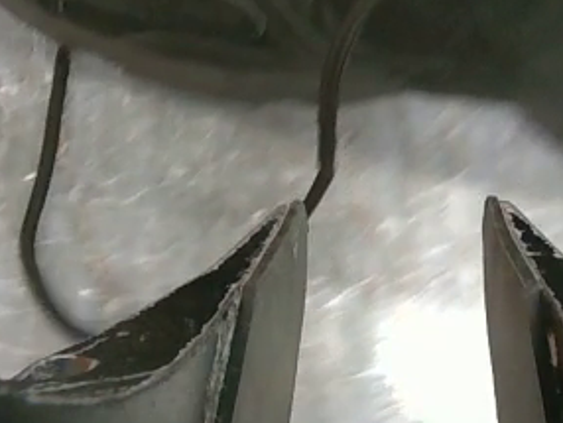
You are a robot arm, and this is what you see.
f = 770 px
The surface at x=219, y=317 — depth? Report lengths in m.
Roughly 0.094 meters from the viewpoint.
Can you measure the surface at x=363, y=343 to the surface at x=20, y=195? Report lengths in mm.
That's roughly 115 millimeters.
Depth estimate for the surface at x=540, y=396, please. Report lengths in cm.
It's 8.7 centimeters away.
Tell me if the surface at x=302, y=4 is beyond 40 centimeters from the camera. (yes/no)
no
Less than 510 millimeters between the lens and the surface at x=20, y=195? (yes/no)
yes
